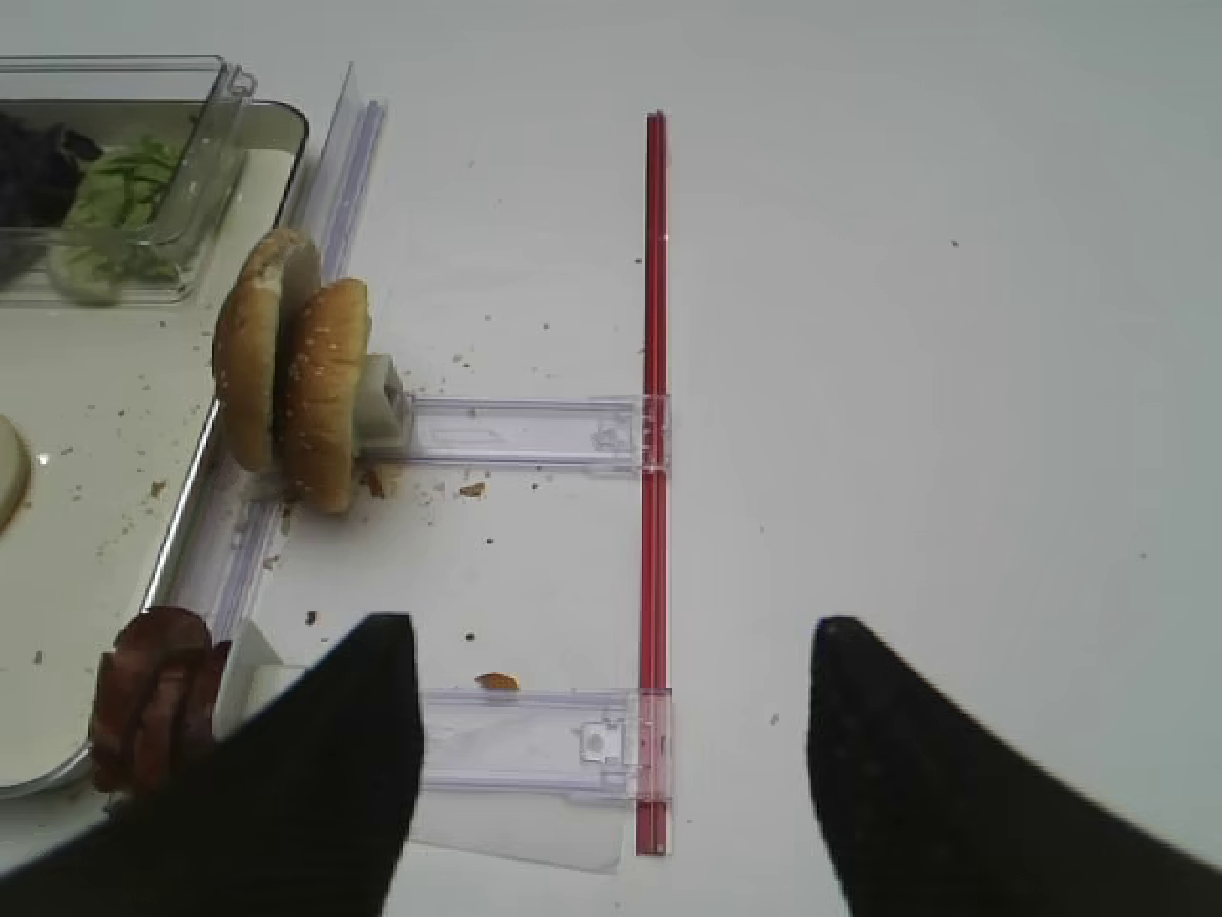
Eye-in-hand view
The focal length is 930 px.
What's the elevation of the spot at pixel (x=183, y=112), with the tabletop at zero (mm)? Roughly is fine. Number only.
24
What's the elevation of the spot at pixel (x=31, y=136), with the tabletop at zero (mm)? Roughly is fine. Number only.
22
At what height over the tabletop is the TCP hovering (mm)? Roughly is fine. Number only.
223
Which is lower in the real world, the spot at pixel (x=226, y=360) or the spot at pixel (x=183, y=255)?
spot at pixel (x=183, y=255)
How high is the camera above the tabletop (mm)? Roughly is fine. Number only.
339
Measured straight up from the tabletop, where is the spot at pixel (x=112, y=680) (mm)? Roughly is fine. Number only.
68
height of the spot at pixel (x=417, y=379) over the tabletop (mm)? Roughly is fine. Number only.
0
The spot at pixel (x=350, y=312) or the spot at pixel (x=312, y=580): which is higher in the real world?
spot at pixel (x=350, y=312)
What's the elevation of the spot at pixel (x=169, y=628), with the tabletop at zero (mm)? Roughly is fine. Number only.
61
